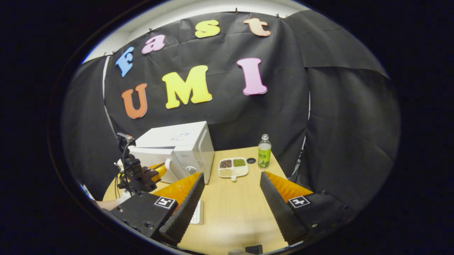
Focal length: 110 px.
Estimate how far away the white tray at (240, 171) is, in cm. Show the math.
Physical size ≈ 16.2 cm
Edges: (218, 170), (248, 168)
Apparent size = √((248 − 218)² + (170 − 168)²) = 30 px
Depth = focal length × physical size / apparent size = 110 × 16.2 / 30 = 59.4 cm
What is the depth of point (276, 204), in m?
0.076
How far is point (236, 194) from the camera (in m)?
0.422
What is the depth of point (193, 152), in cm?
40.0
